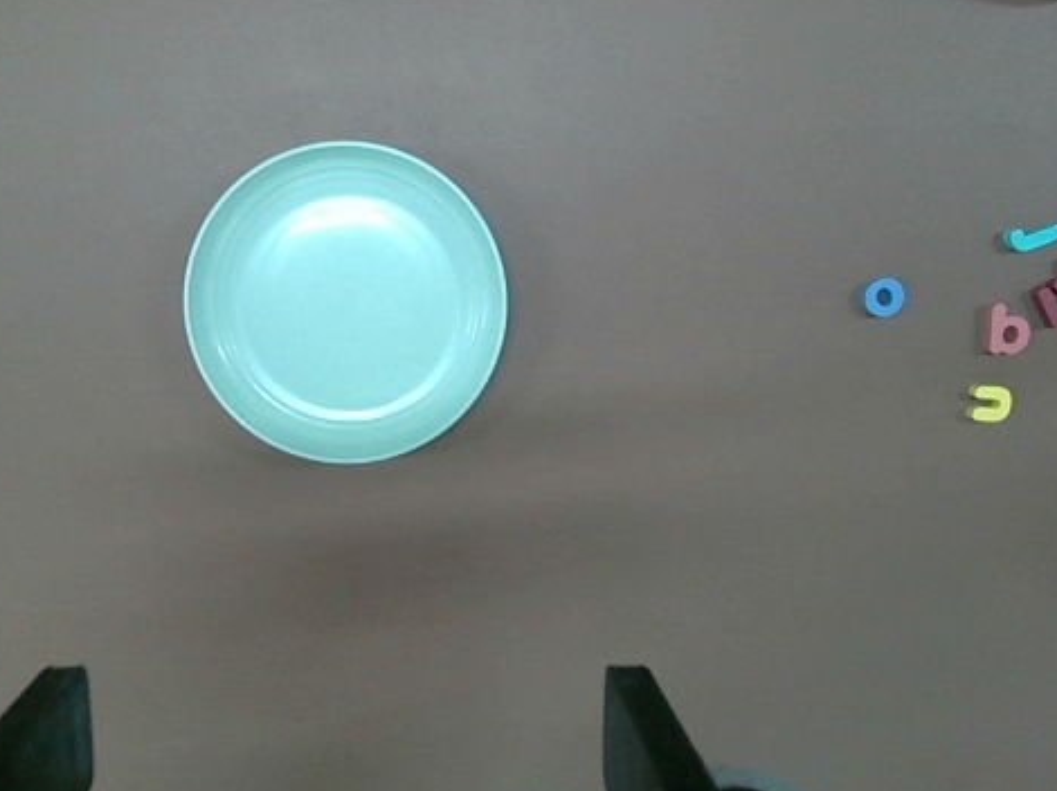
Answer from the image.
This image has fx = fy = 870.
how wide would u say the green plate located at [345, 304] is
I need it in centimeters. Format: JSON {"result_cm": 19.8}
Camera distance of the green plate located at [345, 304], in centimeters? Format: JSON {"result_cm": 55.2}
